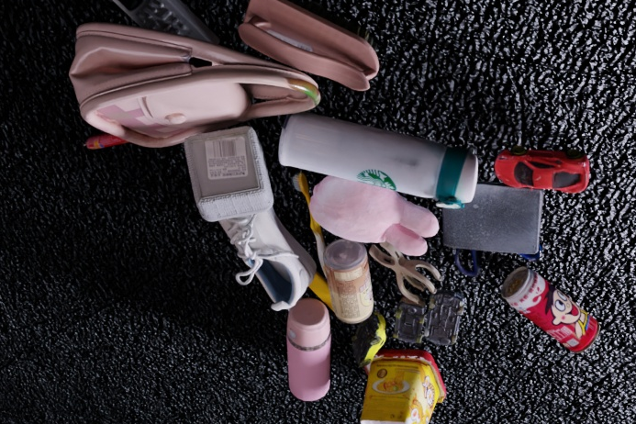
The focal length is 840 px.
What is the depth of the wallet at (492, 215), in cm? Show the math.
Opposite edges: (441, 218), (541, 218)
True size ≈ 12.0 cm
Size in pixels = 541 - 441 = 100 px
Depth = focal length * true size / size in pixels = 840 * 12.0 / 100 = 100.8 cm
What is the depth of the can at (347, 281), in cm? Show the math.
Opposite edges: (340, 238), (357, 323)
True size ≈ 11.7 cm
Size in pixels = sqrt((357 - 340)^2 + (323 - 238)^2) = 87 px
Depth = focal length * true size / size in pixels = 840 * 11.7 / 87 = 113.0 cm
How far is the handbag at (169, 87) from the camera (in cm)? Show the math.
Opposite edges: (74, 54), (319, 101)
True size ≈ 26.2 cm
Size in pixels = sqrt((319 - 74)^2 + (101 - 54)^2) = 249 px
Depth = focal length * true size / size in pixels = 840 * 26.2 / 249 = 88.4 cm
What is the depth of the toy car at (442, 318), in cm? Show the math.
Opposite edges: (451, 290), (437, 345)
True size ≈ 7.8 cm
Size in pixels = sqrt((451 - 437)^2 + (345 - 290)^2) = 57 px
Depth = focal length * true size / size in pixels = 840 * 7.8 / 57 = 114.9 cm
